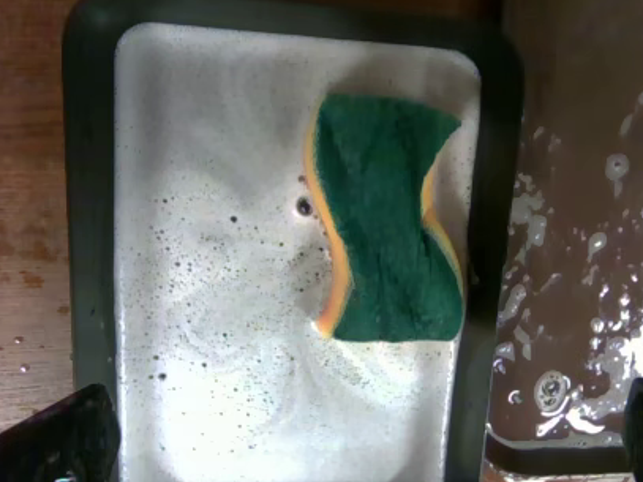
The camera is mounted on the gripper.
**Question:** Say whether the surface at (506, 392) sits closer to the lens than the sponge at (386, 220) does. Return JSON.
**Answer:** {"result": false}

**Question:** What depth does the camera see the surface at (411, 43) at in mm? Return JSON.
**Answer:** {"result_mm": 245}

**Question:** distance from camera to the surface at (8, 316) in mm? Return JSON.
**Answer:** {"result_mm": 264}

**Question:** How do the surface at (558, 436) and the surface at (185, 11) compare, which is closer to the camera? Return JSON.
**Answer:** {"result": "surface at (185, 11)"}

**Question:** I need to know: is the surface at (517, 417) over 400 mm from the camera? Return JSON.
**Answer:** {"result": false}

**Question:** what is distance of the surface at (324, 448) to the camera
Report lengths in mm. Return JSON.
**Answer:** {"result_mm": 283}

